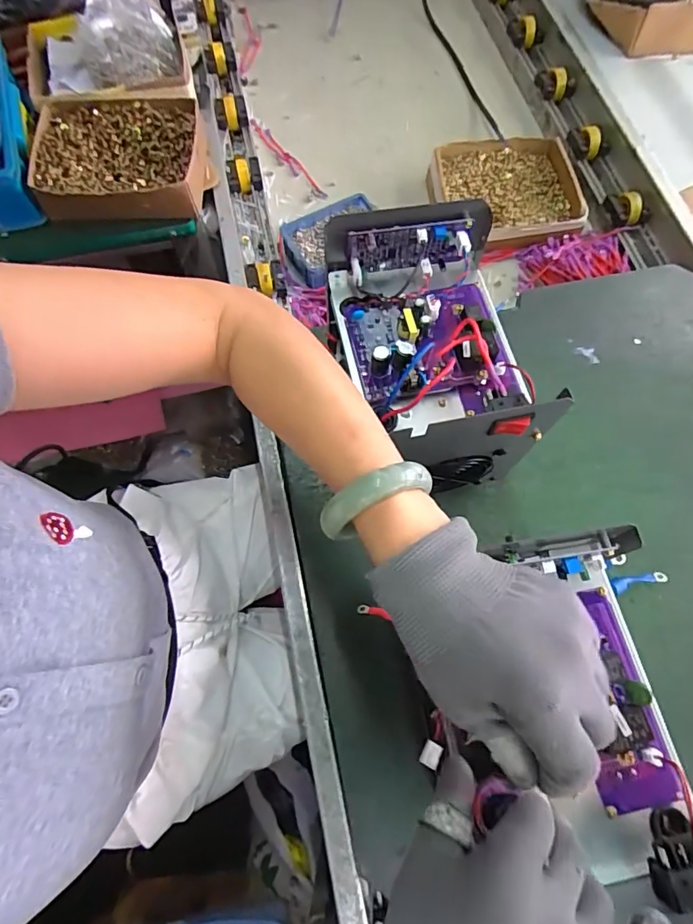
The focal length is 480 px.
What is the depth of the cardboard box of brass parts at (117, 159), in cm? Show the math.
Edges: (30, 159), (207, 159)
Actual size ≈ 24.7 cm
Apparent size = 207 - 30 = 177 px
Depth = focal length × actual size / apparent size = 480 × 24.7 / 177 = 67.0 cm
